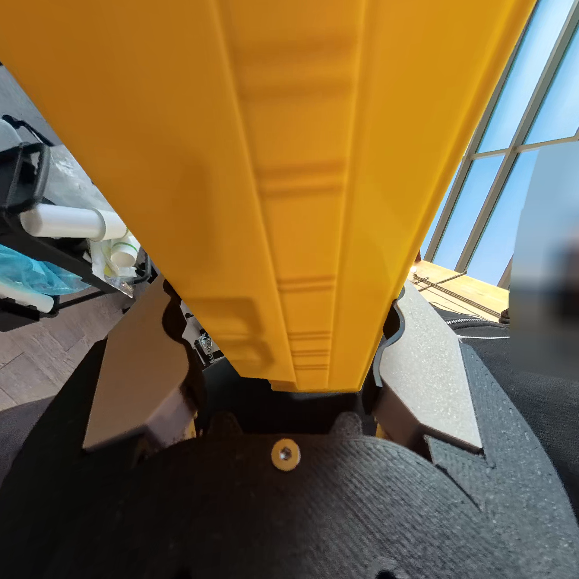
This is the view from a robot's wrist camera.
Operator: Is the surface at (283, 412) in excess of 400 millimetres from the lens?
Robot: No.
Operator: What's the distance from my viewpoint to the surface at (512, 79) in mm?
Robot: 3832
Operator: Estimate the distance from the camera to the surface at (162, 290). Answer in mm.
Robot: 107
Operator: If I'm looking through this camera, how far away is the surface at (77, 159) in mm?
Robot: 60
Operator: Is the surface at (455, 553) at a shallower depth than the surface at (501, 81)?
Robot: Yes.
